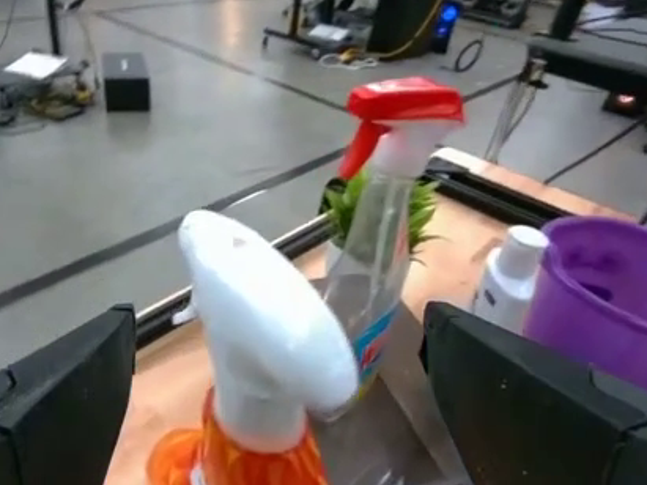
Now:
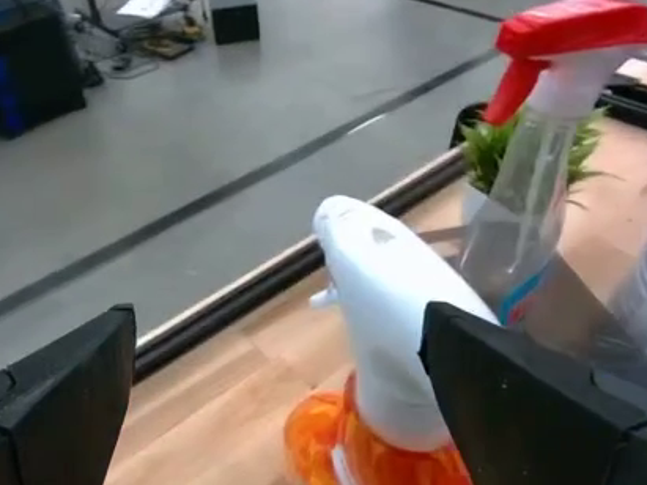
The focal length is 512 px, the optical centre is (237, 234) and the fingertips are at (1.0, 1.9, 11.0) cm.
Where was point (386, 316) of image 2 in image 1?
[242, 316]
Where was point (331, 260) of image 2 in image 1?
[191, 268]
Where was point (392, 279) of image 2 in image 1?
[248, 283]
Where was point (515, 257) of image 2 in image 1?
[367, 303]
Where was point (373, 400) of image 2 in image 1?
[229, 402]
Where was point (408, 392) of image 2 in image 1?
[262, 387]
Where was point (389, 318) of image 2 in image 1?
[246, 319]
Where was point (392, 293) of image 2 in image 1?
[247, 295]
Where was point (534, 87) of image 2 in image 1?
[377, 146]
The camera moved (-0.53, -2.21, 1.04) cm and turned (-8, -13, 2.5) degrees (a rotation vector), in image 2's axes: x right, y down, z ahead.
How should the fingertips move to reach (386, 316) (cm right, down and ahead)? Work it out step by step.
In image 1: (242, 316)
Lens distortion: small
Without the rotation = (242, 316) rotated by (8, 13, -2.5) degrees = (362, 242)
Parallax in y = 242 - 316 = -74 px
Pixels from centre = 242 - 234 = 8 px
Depth = (focal length * move down - pixels from centre * move ahead) / parallax = (512 * (-2.21) - 8 * 1.04) / (-74) = (-1131.52 - 8.32) / (-74) = -1139.84 / (-74) = 15.4 cm
Right of the camera = (x - centre x) * depth / focal length = (386 - 237) * 15.4 / 512 = 4.5 cm
Down from the camera = (y - centre y) * depth / focal length = (316 - 234) * 15.4 / 512 = 2.5 cm
Offset = (right, down, depth) - fingertips = (4.5, 2.5, 15.4) - (1.0, 1.9, 11.0) = (3.5, 0.6, 4.4) cm
Between the fingers? no
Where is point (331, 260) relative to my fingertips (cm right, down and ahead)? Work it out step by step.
In image 1: (191, 268)
Lens distortion: small
Without the rotation = (191, 268) rotated by (8, 13, -2.5) degrees = (308, 196)
Parallax in y = 196 - 260 = -64 px
Pixels from centre = 196 - 234 = -38 px
Depth = (focal length * move down - pixels from centre * move ahead) / parallax = (512 * (-2.21) - (-38) * 1.04) / (-64) = (-1131.52 - (-39.52)) / (-64) = -1092 / (-64) = 17.1 cm
Right of the camera = (x - centre x) * depth / focal length = (331 - 237) * 17.1 / 512 = 3.1 cm
Down from the camera = (y - centre y) * depth / focal length = (260 - 234) * 17.1 / 512 = 0.9 cm
Offset = (right, down, depth) - fingertips = (3.1, 0.9, 17.1) - (1.0, 1.9, 11.0) = (2.1, -1.0, 6.1) cm
Between the fingers? no
